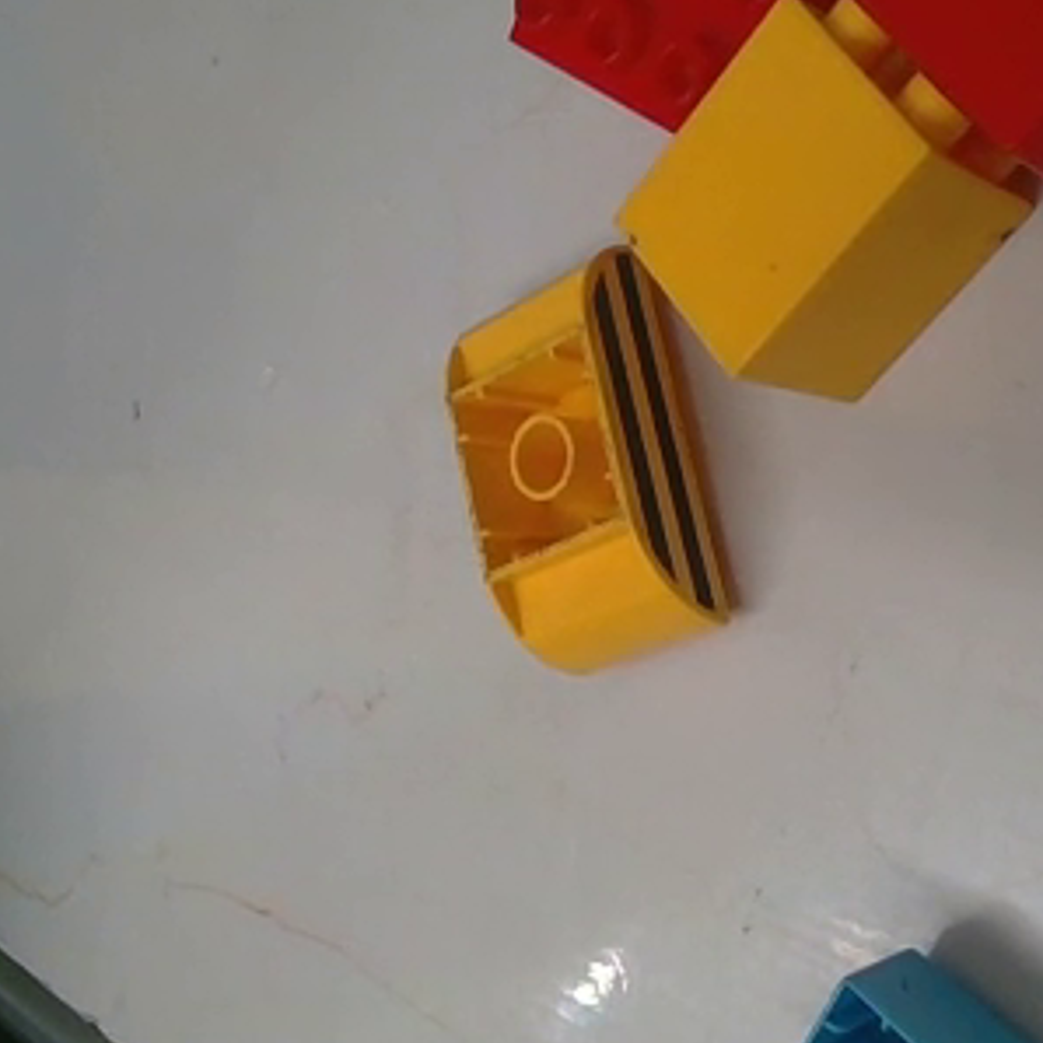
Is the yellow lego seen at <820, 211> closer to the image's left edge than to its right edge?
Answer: No
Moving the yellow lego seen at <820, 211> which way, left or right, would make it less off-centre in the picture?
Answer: Left
